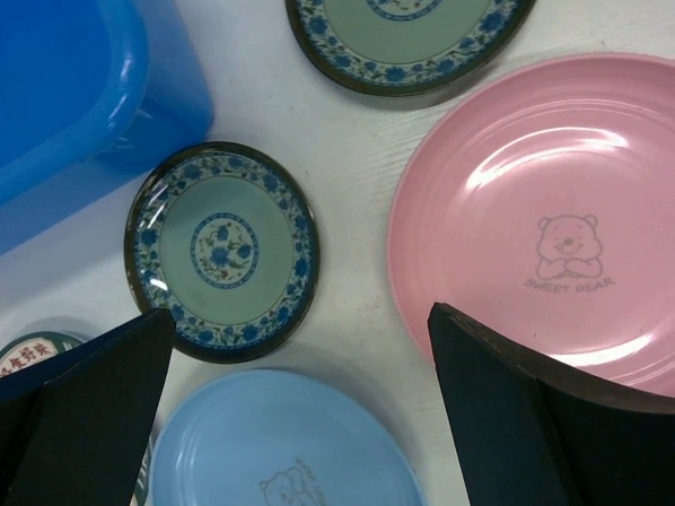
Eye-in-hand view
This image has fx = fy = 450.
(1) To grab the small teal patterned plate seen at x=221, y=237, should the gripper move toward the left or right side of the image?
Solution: left
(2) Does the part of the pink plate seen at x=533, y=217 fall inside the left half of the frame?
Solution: no
